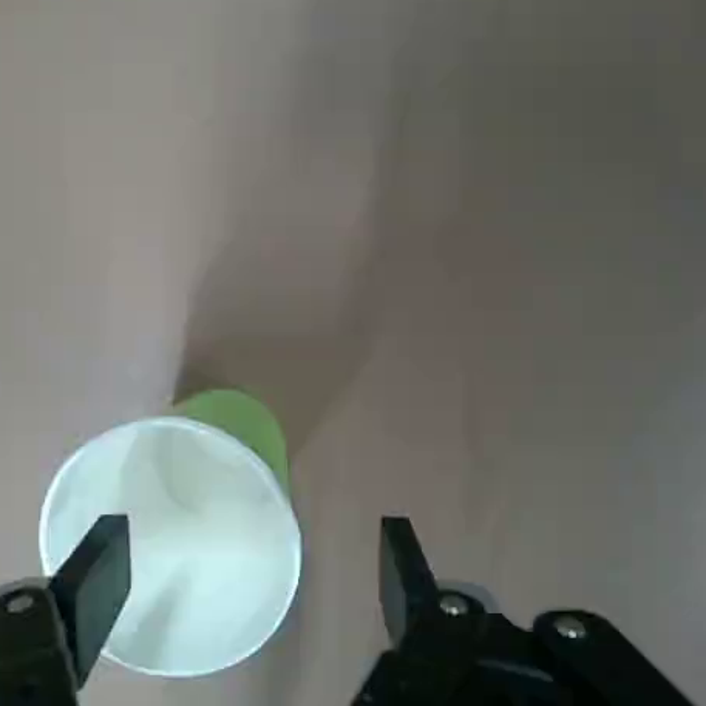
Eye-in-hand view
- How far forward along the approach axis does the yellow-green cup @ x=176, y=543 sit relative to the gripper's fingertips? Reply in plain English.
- 6.3 cm forward.
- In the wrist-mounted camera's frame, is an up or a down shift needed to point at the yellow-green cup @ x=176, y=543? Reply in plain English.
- It has to go down to point at the yellow-green cup @ x=176, y=543.
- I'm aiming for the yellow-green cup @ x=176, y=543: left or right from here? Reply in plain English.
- Left, judging by the image.
